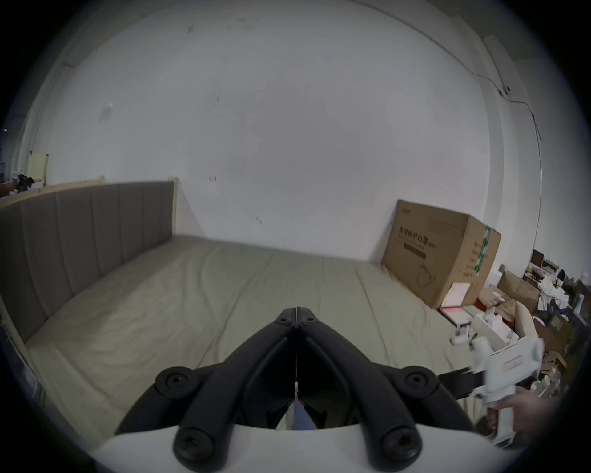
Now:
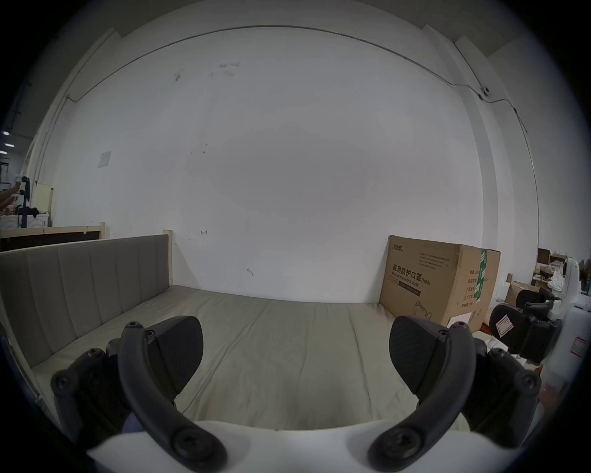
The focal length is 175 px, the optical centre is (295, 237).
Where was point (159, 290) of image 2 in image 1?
[162, 239]
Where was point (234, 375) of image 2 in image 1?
[250, 321]
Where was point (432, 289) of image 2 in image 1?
[437, 253]
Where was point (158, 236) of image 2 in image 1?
[164, 182]
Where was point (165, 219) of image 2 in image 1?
[170, 166]
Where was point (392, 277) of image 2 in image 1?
[398, 239]
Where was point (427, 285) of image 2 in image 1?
[433, 249]
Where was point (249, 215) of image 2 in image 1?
[262, 162]
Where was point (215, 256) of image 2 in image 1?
[223, 204]
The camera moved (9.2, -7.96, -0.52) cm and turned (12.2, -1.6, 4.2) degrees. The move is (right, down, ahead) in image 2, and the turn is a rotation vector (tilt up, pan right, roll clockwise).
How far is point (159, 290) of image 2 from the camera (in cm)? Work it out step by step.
Same point in image 1: (162, 239)
Lens distortion: too large to triangulate
Estimated depth ≈ 85.6 cm
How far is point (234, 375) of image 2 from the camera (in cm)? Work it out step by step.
Same point in image 1: (250, 321)
Lens distortion: too large to triangulate
Estimated depth ≈ 41.2 cm
